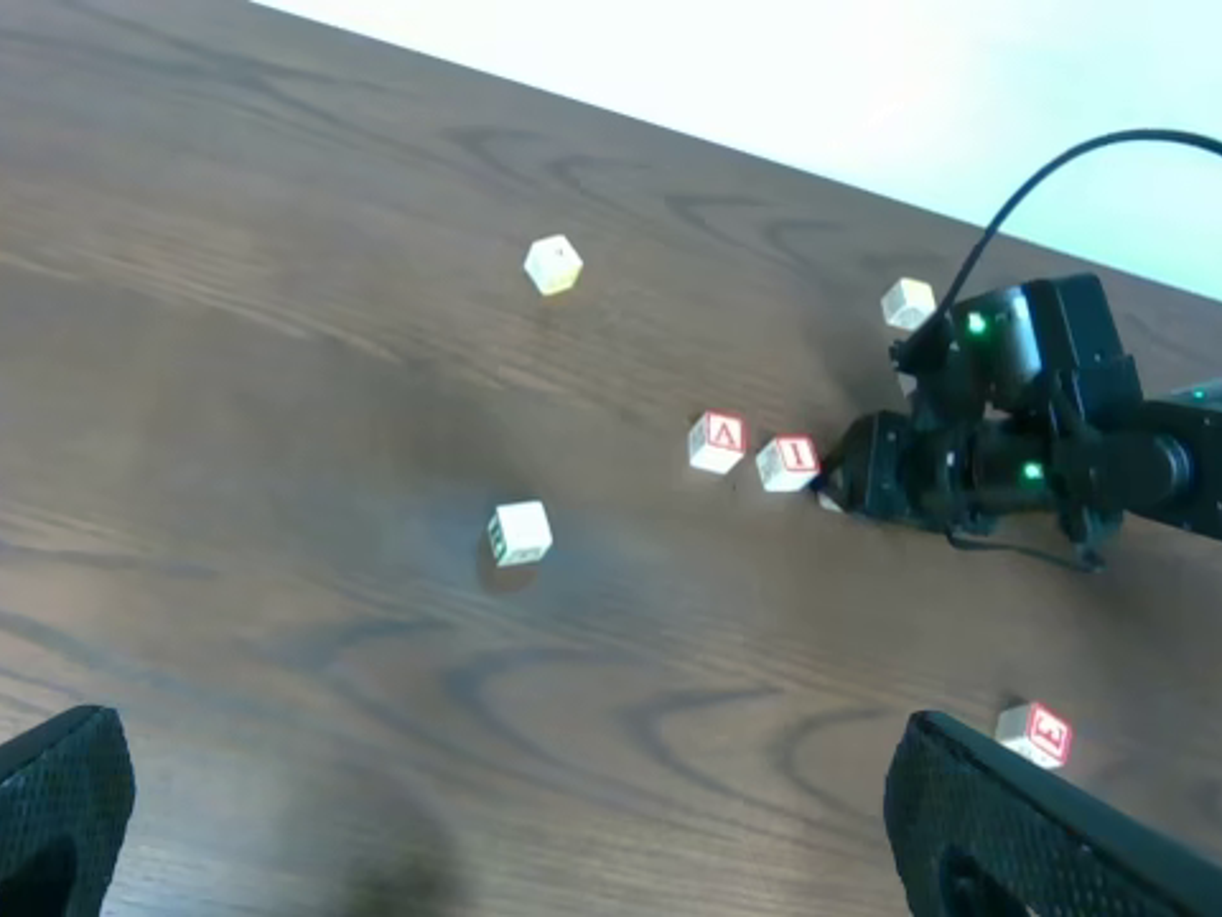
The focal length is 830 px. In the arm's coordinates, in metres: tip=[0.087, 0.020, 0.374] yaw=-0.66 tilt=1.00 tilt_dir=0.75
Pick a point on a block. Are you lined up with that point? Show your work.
Block: pixel (523, 536)
Going straight down, the gripper lands at: (309, 890)
Offset right in the image ≈ 0.105 m
Offset up in the image ≈ 0.196 m
Image right, in the arm's axes = (cos(yaw), sin(yaw)) = (cos(-0.66), sin(-0.66)) = (0.790, -0.613)
Image up, in the arm's axes = (-sin(yaw), cos(yaw)) = (0.613, 0.790)
Move = offset right × image right + offset up × image up = 0.105 × (0.790, -0.613) + 0.196 × (0.613, 0.790) = (0.203, 0.090) m
Goal = tip + move = (0.087, 0.020) + (0.203, 0.090) = (0.290, 0.110) m
Distance to move = √(0.203² + 0.090²) = 0.222 m
Lined up (within 0.02 m)? 0.222 ≥ 0.02, so no
